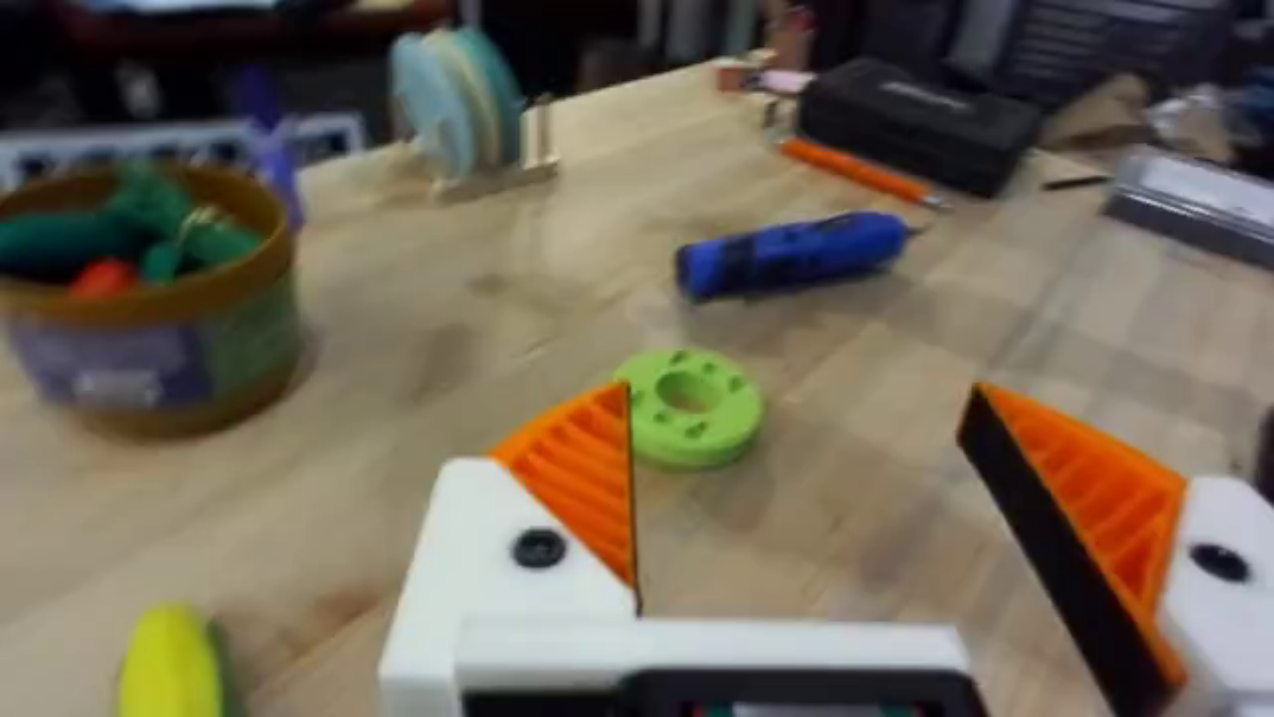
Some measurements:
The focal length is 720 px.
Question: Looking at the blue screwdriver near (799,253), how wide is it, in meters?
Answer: 0.048 m.

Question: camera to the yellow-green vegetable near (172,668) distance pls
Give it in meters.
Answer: 0.253 m.

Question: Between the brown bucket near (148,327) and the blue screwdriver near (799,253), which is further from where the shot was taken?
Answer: The blue screwdriver.

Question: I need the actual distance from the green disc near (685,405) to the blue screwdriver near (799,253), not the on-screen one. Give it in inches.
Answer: 7.0 in.

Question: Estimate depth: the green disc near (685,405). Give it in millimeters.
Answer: 436 mm.

